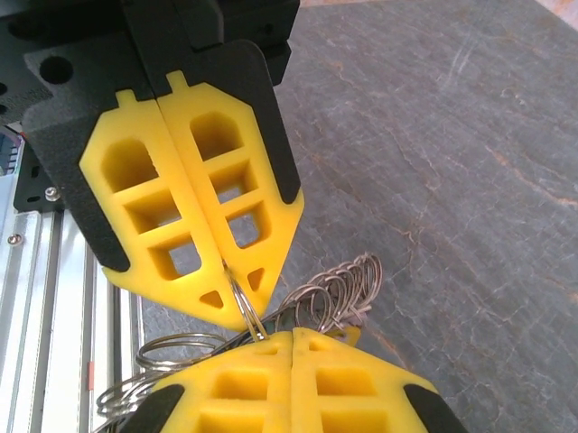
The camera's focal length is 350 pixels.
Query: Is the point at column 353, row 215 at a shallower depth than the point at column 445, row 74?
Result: yes
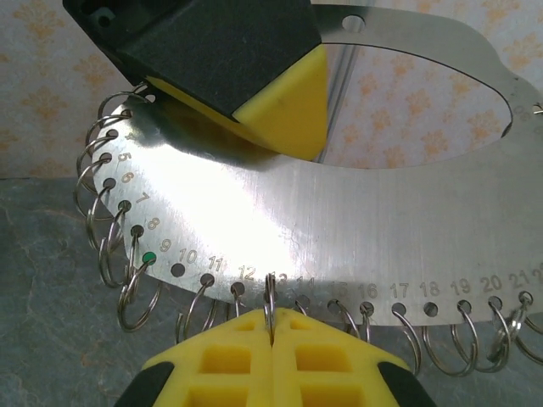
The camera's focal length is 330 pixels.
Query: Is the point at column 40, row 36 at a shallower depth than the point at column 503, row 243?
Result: no
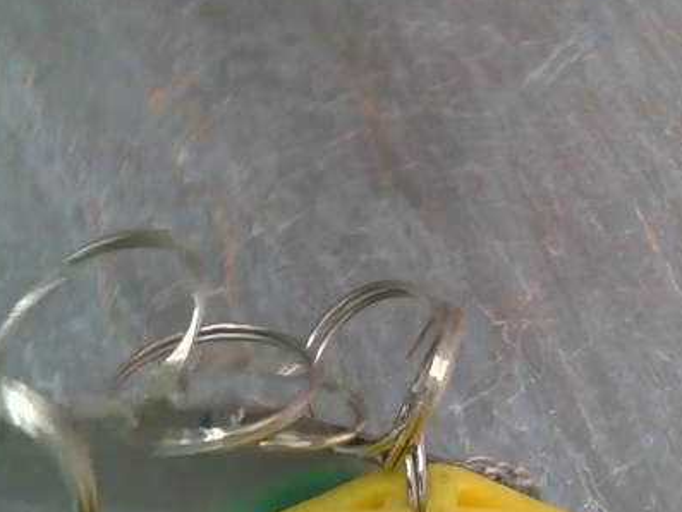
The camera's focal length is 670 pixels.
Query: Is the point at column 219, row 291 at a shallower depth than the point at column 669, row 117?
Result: yes
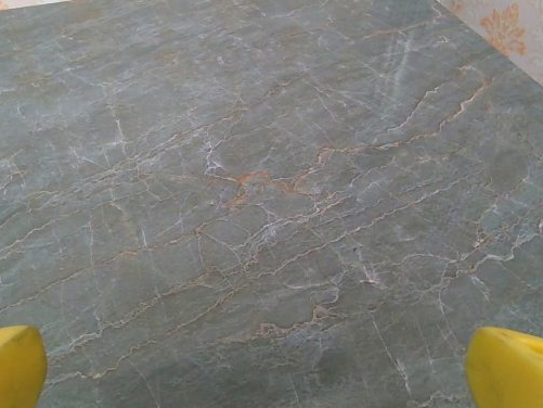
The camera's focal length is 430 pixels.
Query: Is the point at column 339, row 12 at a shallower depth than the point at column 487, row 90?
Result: no
